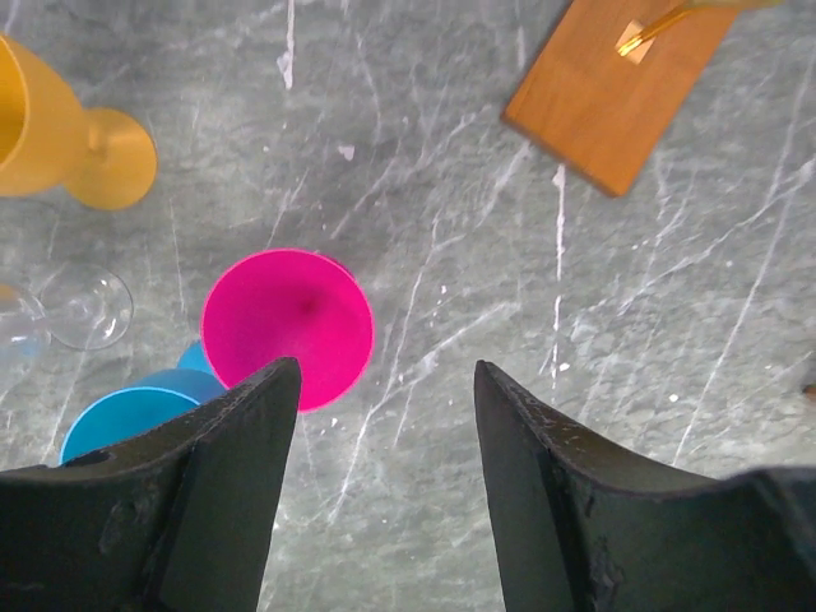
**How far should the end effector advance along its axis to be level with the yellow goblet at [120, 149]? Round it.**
25 centimetres.

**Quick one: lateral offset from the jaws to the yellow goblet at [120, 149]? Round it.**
22 centimetres to the left.

